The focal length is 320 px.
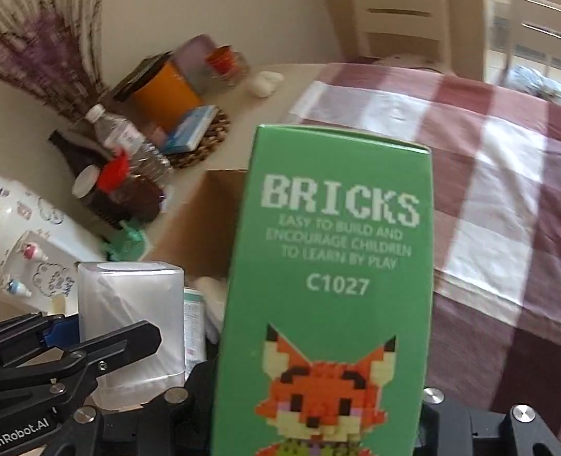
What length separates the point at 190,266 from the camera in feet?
1.089

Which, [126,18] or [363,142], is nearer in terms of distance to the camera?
[363,142]

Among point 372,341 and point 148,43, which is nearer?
point 372,341

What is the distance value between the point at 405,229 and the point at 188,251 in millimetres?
290

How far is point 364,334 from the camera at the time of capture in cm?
6.2

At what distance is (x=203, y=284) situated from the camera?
12.28 inches

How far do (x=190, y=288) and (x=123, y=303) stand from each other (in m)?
0.157

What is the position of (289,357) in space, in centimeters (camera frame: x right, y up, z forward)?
(0.2, -2.6, 6.1)

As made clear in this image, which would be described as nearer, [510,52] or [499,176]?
[499,176]

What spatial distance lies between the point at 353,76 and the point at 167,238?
48.4 cm

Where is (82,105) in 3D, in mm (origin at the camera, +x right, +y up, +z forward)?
(-384, 241, 494)

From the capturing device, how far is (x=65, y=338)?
150 millimetres

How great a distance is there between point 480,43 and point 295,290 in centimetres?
131.9

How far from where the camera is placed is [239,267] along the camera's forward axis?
6.6cm

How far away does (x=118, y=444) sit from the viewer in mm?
59

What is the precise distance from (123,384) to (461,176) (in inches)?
17.46

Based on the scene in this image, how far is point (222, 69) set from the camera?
70.2cm

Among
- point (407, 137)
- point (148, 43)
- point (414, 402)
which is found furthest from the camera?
point (148, 43)

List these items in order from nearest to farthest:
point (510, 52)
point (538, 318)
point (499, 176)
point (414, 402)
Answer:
point (414, 402)
point (538, 318)
point (499, 176)
point (510, 52)

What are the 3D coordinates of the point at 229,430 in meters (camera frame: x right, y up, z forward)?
(-0.011, -0.042, 0.057)

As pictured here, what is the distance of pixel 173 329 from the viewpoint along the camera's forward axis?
17.2cm

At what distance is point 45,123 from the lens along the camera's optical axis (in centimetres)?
51.8

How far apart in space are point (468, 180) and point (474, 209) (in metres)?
0.048
